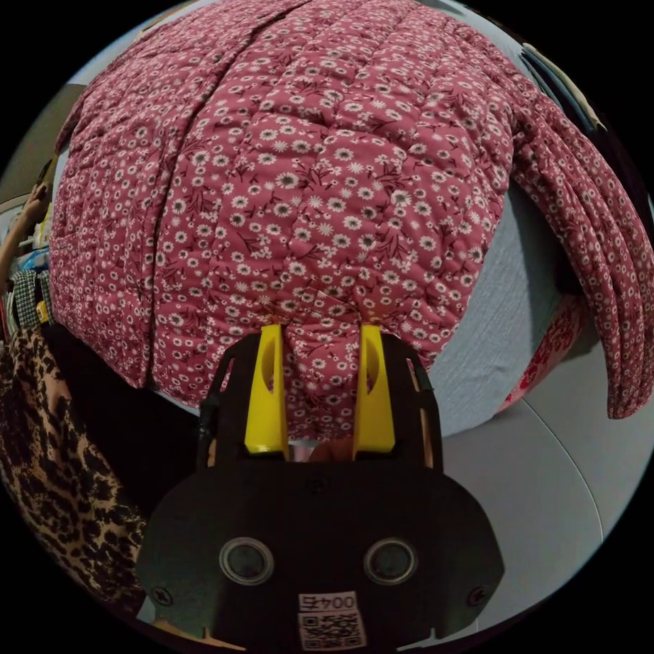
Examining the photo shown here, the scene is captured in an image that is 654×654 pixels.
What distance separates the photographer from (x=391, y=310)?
0.462ft

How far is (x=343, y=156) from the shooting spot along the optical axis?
0.097 meters

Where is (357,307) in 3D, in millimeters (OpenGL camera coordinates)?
(23, 14, -142)

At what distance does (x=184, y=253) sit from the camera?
119 millimetres

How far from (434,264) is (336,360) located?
0.100m

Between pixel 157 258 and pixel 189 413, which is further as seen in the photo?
pixel 189 413

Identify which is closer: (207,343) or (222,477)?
(222,477)

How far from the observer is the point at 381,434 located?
2.46 inches

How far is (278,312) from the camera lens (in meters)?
0.147

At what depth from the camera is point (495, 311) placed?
0.176 m

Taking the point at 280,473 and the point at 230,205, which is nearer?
the point at 280,473

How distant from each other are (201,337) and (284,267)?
9.6 cm

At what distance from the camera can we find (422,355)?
0.497ft

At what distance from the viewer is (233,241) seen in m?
0.119

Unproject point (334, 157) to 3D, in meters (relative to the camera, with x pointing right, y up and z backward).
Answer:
(0.005, 0.108, -0.099)

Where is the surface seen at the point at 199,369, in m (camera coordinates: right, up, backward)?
(-0.120, -0.039, -0.160)

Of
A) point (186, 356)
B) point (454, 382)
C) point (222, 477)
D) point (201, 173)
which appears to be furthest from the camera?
point (454, 382)

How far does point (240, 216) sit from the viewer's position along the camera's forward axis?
111 mm

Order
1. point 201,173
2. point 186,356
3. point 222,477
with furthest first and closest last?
point 186,356, point 201,173, point 222,477

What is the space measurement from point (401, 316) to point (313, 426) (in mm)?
135

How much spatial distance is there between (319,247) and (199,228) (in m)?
0.088

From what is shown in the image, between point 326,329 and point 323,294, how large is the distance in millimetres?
27

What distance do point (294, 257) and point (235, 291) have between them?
51mm
